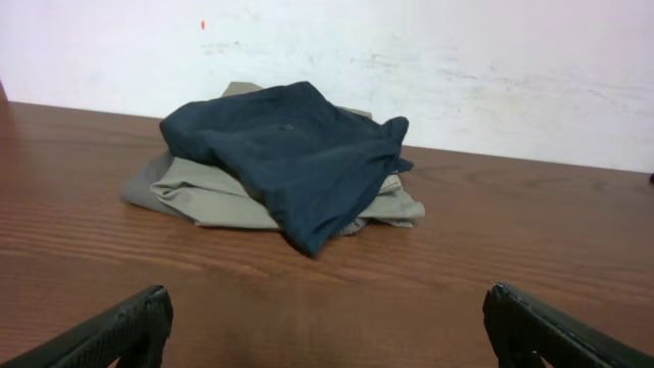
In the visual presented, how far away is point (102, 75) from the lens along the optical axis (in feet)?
1.814

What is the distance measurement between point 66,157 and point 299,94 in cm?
33.0

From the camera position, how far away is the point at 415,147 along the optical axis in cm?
62.1

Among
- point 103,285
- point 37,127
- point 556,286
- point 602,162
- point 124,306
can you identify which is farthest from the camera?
point 602,162

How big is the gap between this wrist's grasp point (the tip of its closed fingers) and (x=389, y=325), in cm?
21.5

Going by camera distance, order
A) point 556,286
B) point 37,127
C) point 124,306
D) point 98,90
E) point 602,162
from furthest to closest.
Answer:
point 602,162 → point 98,90 → point 37,127 → point 556,286 → point 124,306

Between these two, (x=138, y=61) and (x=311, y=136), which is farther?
(x=138, y=61)

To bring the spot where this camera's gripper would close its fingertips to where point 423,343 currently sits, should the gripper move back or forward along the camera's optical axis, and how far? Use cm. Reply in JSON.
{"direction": "forward", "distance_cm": 17.8}

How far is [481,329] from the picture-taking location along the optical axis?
0.292m

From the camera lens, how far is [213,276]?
0.307m

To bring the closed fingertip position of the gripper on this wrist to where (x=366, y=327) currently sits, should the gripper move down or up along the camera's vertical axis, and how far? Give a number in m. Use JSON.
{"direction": "down", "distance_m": 0.087}

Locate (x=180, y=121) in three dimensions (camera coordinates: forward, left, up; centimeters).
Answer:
(38.9, 17.6, 7.5)

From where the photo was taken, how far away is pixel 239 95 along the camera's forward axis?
1.549 ft

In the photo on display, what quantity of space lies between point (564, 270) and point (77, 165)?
617 millimetres

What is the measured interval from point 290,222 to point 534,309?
25.2cm

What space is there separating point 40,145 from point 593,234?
77.7cm

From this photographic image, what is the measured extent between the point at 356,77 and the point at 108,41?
15.81 inches

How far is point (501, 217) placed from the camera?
454 mm

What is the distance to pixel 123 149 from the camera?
482 mm

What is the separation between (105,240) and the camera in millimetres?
327

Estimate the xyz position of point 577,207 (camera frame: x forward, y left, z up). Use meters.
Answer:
(0.505, -0.381, -0.034)

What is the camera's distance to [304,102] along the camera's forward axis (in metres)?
0.484

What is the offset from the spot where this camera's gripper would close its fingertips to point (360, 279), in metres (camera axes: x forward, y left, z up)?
(0.230, -0.031, -0.059)

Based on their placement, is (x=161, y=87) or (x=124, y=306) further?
(x=161, y=87)

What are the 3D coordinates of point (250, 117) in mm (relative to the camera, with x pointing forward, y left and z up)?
(441, 105, 90)

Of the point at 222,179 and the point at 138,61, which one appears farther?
the point at 138,61

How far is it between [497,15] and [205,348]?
580 mm
